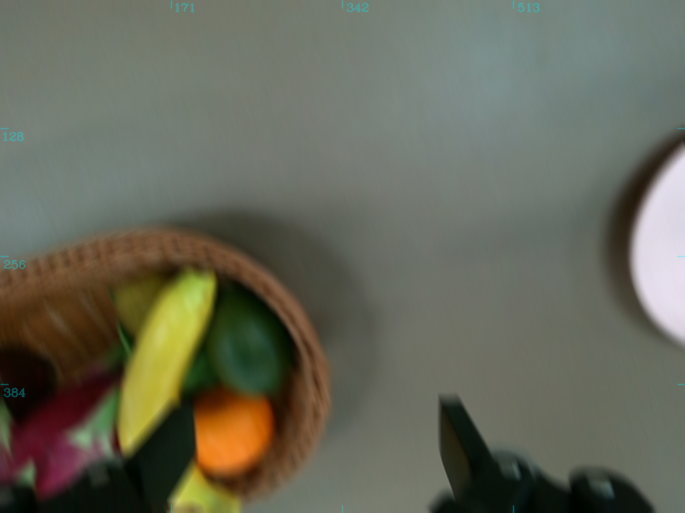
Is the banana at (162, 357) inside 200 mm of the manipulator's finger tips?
yes
